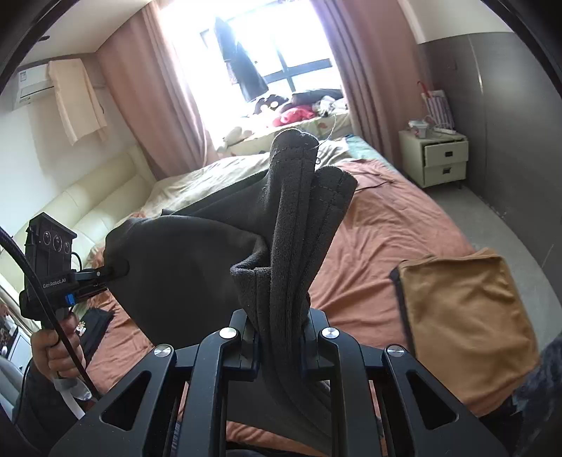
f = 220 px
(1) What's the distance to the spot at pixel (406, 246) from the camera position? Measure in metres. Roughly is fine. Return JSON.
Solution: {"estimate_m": 0.57}
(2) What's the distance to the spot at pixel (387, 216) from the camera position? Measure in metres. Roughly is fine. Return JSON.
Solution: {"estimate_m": 0.70}
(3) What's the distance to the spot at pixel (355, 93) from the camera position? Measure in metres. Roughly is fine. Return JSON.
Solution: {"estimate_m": 1.30}
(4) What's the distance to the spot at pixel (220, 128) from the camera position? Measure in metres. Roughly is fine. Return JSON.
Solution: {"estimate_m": 1.69}
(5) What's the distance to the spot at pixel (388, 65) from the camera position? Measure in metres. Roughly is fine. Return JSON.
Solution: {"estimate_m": 1.11}
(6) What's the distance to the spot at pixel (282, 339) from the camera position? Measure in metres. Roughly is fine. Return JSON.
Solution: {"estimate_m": 0.09}
